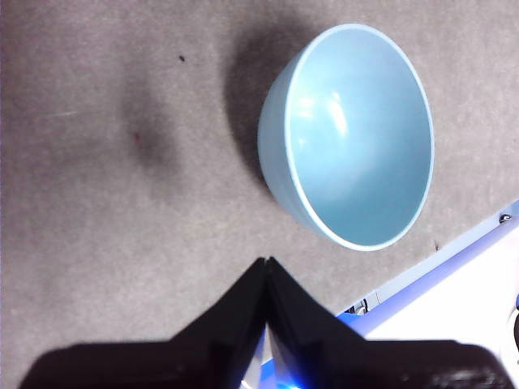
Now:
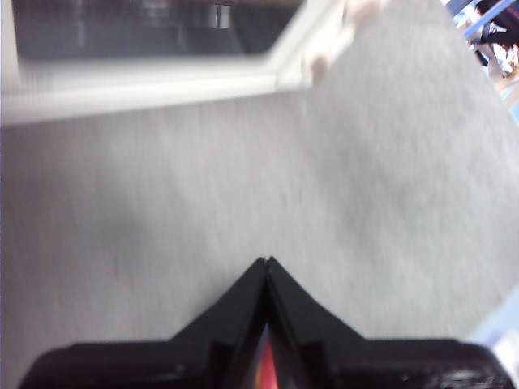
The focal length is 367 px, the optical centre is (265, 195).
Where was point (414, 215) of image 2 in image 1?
[495, 61]
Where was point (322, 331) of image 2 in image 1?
on the gripper
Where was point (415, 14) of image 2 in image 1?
out of view
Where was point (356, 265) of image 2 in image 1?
[429, 90]
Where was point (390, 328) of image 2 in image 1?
[442, 175]
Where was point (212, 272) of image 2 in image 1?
[267, 15]
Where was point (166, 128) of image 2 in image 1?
out of view
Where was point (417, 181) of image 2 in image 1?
[507, 23]
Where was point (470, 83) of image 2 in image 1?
out of view
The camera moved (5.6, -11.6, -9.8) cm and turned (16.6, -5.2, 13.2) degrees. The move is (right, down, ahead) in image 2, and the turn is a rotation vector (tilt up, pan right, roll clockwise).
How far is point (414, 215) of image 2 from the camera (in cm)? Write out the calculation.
Same point in image 1: (495, 61)
Lens distortion: small
Corrected for the turn = (495, 61) rotated by (-16.6, 5.2, -13.2) degrees = (498, 117)
Disparity in y = 117 - 215 = -98 px
Pixels from centre = 117 - 195 = -78 px
Depth = (focal length × move down - pixels from centre × move ahead) / disparity = (367 × (-11.6) - (-78) × (-9.8)) / (-98) = (-4257.2 - 764.4) / (-98) = -5021.6 / (-98) = 51.2 cm
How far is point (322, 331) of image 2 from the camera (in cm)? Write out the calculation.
Same point in image 1: it moves with the camera, so can't triangulate
Depth by eye ≈ 8.1 cm
